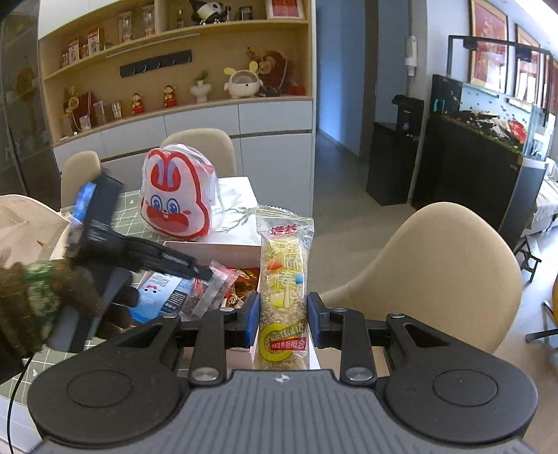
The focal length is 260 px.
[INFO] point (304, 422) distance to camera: 4.2 cm
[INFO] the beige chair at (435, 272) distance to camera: 48.0 cm
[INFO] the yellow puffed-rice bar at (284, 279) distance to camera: 13.8 cm
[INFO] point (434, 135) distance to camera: 173.1 cm
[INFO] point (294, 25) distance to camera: 113.6 cm
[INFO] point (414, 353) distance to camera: 6.2 cm
